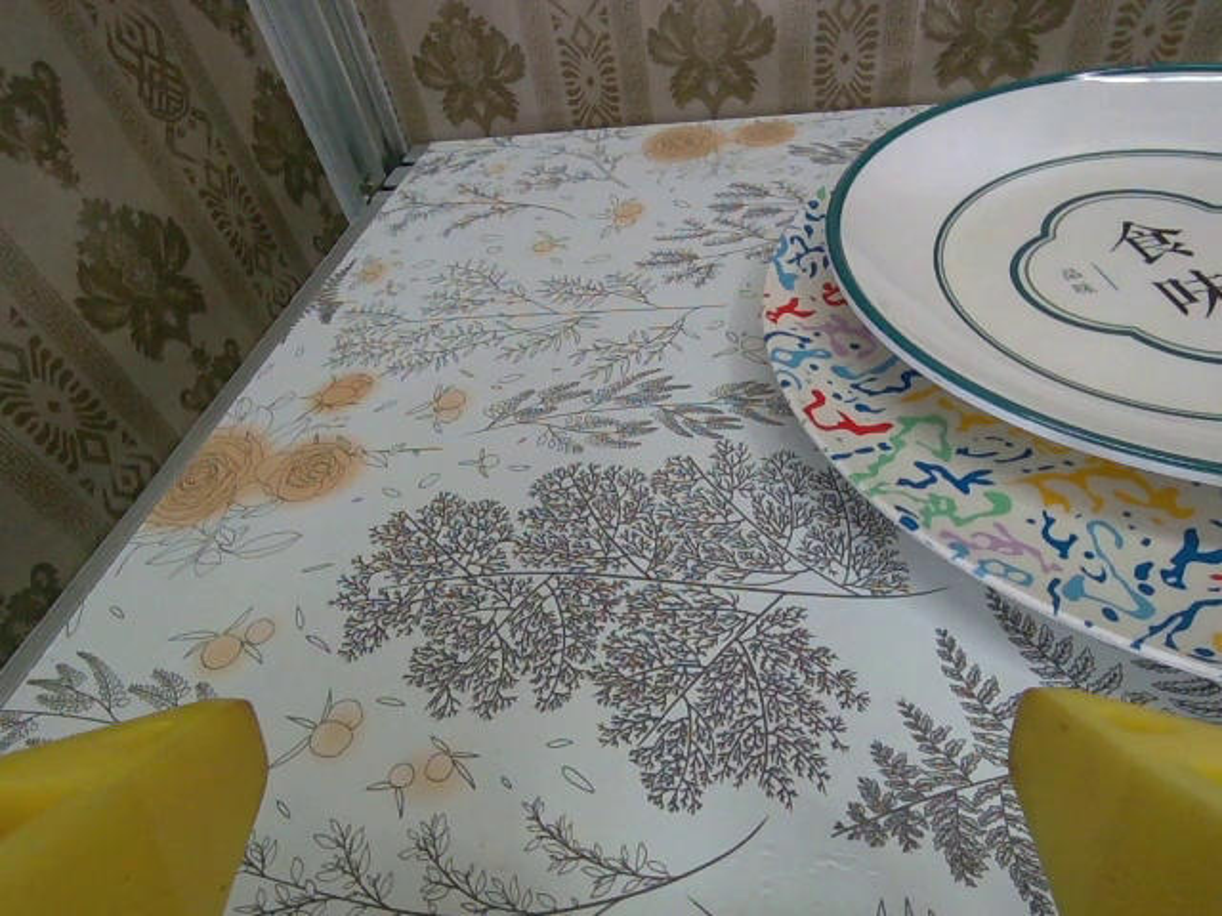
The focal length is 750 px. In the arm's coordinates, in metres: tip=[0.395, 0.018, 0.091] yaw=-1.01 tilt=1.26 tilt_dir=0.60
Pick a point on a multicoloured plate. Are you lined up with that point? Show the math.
Multicoloured plate: at (1104, 544)
Where the gripper would land if lowered straight down: (687, 904)
Gap right in the picture ≈ 0.102 m
Gap up in the picture ≈ 0.062 m
Picture right, in the arm's axes = (cos(yaw), sin(yaw)) = (cos(-1.01), sin(-1.01)) = (0.532, -0.847)
Picture up, in the arm's axes = (-sin(yaw), cos(yaw)) = (0.847, 0.532)
Move = gap right · picture right + gap up · picture up = 0.102 · (0.532, -0.847) + 0.062 · (0.847, 0.532) = (0.107, -0.053) m
Target = tip + move = (0.395, 0.018) + (0.107, -0.053) = (0.502, -0.035) m
Length of the move = √(0.107² + (-0.053)²) = 0.119 m
Lined up (within 0.02 m)? 0.119 ≥ 0.02, so no
